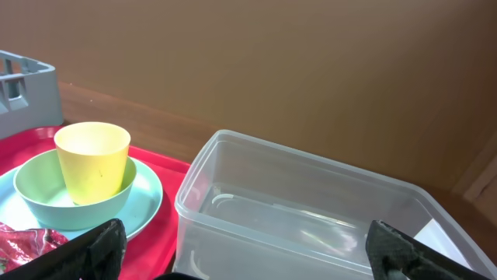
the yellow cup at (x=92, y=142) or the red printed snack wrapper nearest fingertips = red printed snack wrapper
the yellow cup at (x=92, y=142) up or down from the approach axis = down
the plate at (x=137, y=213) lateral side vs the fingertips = left
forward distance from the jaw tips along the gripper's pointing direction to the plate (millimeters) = 170
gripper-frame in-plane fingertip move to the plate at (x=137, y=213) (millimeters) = 135 left and 140 down
